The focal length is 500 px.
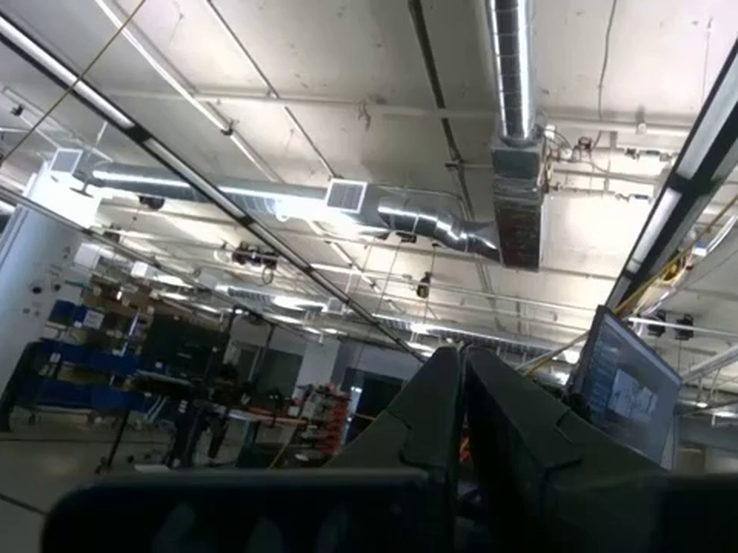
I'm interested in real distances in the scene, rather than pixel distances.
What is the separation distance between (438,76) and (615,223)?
5.523 feet

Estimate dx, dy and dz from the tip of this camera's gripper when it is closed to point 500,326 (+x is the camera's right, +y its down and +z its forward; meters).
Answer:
(1.401, 0.518, 5.152)

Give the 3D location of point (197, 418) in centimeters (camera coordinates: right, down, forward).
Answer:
(-152.2, 127.5, 460.4)

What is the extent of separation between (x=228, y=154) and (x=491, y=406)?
14.126 feet

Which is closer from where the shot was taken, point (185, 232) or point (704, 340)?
point (704, 340)

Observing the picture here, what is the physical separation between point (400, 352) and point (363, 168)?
89.37 inches

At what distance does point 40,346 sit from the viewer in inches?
183.22

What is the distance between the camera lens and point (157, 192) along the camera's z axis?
171.54 inches

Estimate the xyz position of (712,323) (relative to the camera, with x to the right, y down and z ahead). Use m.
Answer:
(3.094, 0.422, 4.175)

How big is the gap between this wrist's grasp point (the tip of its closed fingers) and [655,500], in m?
0.07

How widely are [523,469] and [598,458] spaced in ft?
0.03

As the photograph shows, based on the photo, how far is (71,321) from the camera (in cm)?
492.8

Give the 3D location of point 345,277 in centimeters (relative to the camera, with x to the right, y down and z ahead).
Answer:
(-24.3, 0.8, 542.3)

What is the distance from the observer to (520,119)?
2.42 m

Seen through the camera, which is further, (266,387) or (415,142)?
(266,387)

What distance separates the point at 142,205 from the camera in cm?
517.5

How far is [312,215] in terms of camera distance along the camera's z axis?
397.8 cm

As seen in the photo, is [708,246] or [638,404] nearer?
[638,404]

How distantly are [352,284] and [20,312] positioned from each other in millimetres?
3008

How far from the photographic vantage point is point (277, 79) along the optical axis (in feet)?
10.18

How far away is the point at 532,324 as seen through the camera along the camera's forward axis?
5.12m

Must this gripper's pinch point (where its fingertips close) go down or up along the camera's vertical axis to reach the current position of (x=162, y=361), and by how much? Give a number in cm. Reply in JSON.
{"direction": "down", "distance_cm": 73.2}

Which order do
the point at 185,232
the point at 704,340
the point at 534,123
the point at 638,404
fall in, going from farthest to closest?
the point at 185,232
the point at 704,340
the point at 534,123
the point at 638,404

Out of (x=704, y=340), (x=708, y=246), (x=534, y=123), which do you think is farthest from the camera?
(x=704, y=340)

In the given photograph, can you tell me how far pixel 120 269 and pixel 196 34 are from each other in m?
3.13

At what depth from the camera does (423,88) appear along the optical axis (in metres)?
2.80

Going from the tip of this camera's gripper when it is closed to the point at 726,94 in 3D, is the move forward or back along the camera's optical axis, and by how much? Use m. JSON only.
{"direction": "forward", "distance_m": 1.413}
